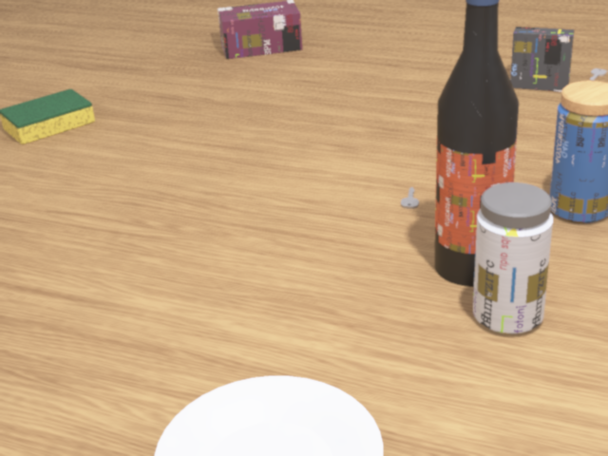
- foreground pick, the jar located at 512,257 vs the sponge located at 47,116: the jar
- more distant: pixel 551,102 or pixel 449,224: pixel 551,102
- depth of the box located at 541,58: 133.4 centimetres
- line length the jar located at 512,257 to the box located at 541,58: 59.2 centimetres
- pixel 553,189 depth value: 104.2 centimetres
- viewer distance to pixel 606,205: 103.0 centimetres
